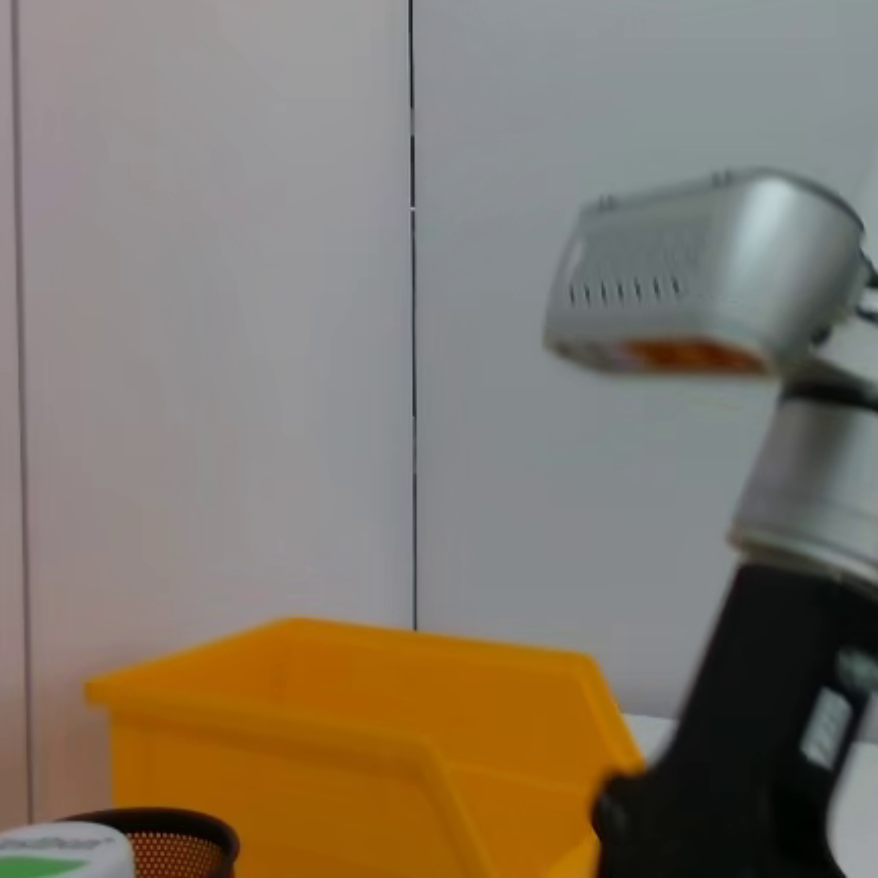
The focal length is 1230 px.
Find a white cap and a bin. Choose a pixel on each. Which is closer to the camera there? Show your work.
White cap: at (47, 848), depth ≈ 22.6 cm
Bin: at (358, 750), depth ≈ 48.0 cm
Depths: 22.6 < 48.0
Closer to the camera: white cap
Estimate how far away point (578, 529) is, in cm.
93.4
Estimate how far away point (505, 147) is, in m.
0.946
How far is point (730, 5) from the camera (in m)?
0.889
